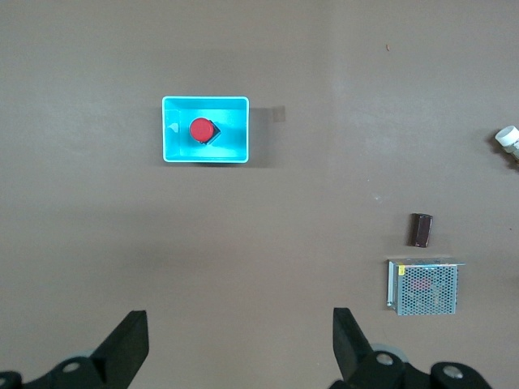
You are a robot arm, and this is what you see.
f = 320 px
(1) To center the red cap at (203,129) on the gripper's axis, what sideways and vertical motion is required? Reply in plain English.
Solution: The in-plane displacement from the gripper axis to the red cap at (203,129) amounts to 86 mm to the left and 143 mm up.
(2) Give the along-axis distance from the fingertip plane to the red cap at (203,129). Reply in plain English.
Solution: Only counting the approach direction, the red cap at (203,129) is forward of the fingertip plane by 362 mm.
